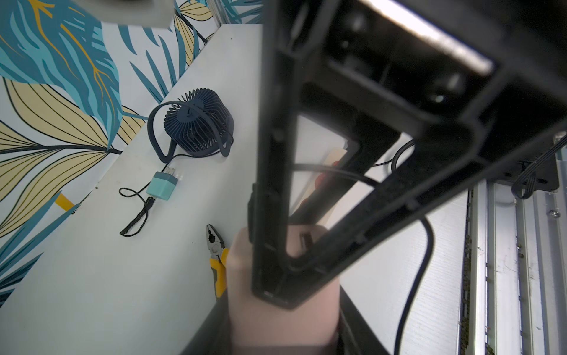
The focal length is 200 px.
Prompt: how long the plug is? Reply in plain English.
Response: From one end to the other, the plug is roughly 69mm.

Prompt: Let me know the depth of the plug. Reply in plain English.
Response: The depth of the plug is 391mm.

